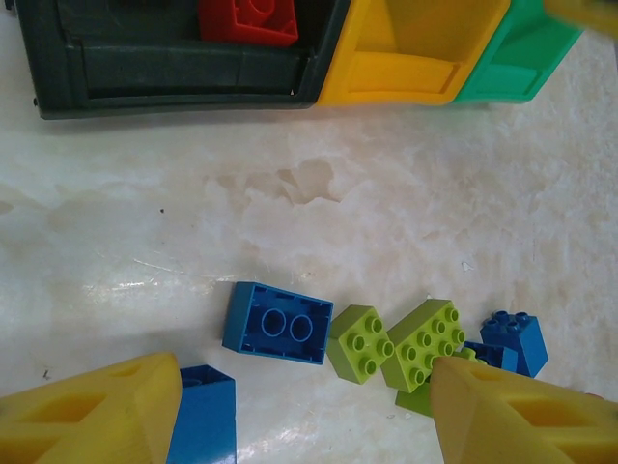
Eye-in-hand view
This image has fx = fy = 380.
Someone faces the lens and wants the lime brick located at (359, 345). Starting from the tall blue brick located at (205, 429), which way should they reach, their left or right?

left

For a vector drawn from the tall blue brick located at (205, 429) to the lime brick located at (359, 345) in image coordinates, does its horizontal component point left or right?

right

